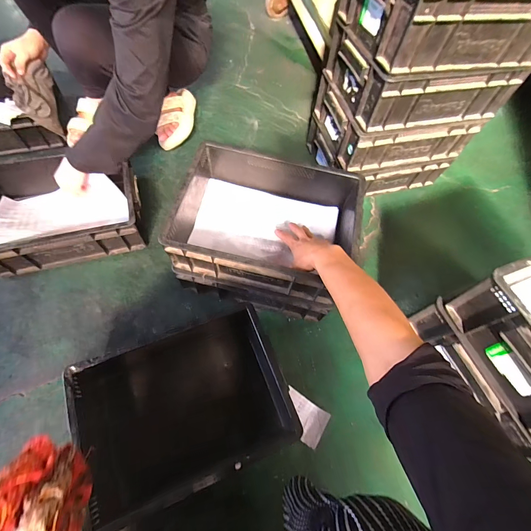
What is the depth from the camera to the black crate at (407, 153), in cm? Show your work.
Edges: (311, 112), (459, 154)
Actual size parallel to the image plane ≈ 39.2 cm
Apparent size = sqrt((459 - 311)^2 + (154 - 112)^2) = 154 px
Focal length ≈ 290 px
Depth = focal length * actual size / apparent size = 290 * 39.2 / 154 = 73.8 cm
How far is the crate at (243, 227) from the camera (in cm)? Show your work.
Edges: (170, 216), (357, 256)
Actual size parallel to the image plane ≈ 38.9 cm
Apparent size = sqrt((357 - 170)^2 + (256 - 216)^2) = 191 px
Depth = focal length * actual size / apparent size = 290 * 38.9 / 191 = 59.1 cm
